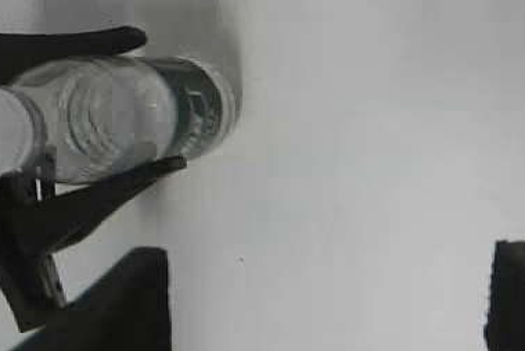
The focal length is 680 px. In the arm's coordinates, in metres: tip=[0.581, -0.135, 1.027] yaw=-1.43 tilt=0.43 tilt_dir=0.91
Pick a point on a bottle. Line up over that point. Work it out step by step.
Bottle: pixel (79, 121)
Going straight down, the gripper lands at: (463, 144)
Error right in the picture ≈ -0.137 m
Error up in the picture ≈ 0.019 m
Picture right, in the arm's axes = (cos(yaw), sin(yaw)) = (cos(-1.43), sin(-1.43)) = (0.140, -0.990)
Picture up, in the arm's axes = (-sin(yaw), cos(yaw)) = (0.990, 0.140)
Move = error right × picture right + error up × picture up = -0.137 × (0.140, -0.990) + 0.019 × (0.990, 0.140) = (0.000, 0.138) m
Goal = tip + move = (0.581, -0.135) + (0.000, 0.138) = (0.581, 0.003) m
Length of the move = √(0.000² + 0.138²) = 0.138 m
Lined up before the move (within 0.02 m)? 0.138 ≥ 0.02, so no
